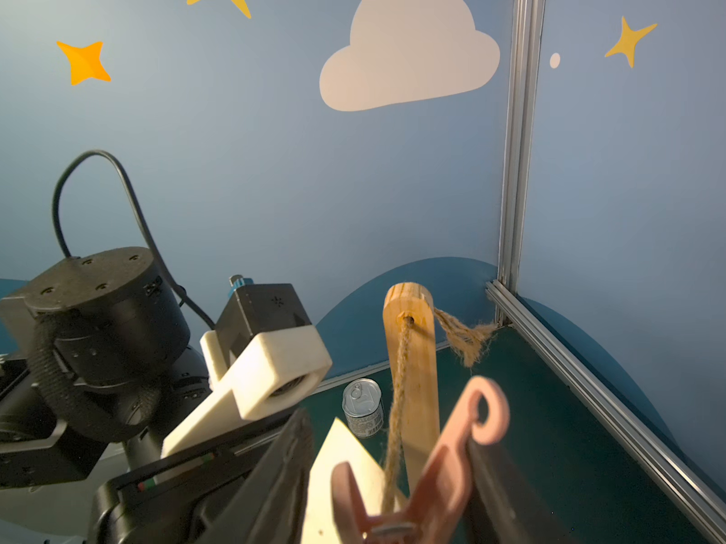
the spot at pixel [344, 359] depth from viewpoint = 71.4cm
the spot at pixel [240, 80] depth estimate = 43.1cm
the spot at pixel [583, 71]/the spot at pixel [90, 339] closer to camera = the spot at pixel [90, 339]
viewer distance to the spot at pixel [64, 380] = 16.9cm
